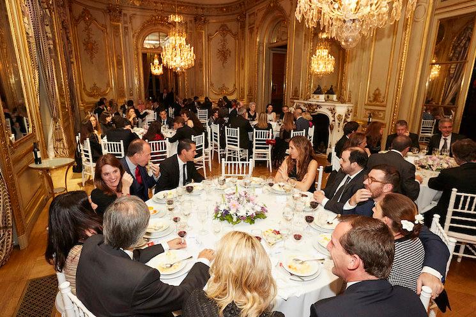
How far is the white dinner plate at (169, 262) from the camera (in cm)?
175.6
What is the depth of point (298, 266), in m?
1.692
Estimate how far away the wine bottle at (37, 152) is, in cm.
385.4
